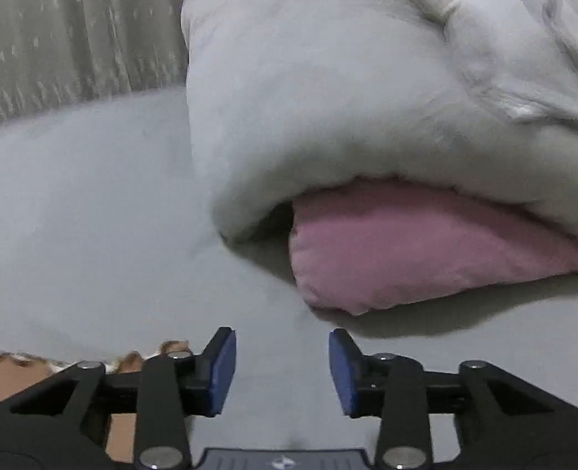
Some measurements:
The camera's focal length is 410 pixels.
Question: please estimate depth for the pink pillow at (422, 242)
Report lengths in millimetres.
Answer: Around 225 millimetres.

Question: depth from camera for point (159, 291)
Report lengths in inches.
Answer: Somewhere near 12.3 inches.

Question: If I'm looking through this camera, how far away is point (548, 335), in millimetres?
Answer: 230 millimetres from the camera.

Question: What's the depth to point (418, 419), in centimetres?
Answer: It's 6.8 centimetres away.

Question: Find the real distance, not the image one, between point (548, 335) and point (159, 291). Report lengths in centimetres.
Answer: Around 28.6 centimetres, point to point.

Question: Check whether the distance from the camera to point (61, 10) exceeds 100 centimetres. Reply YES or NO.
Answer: YES.

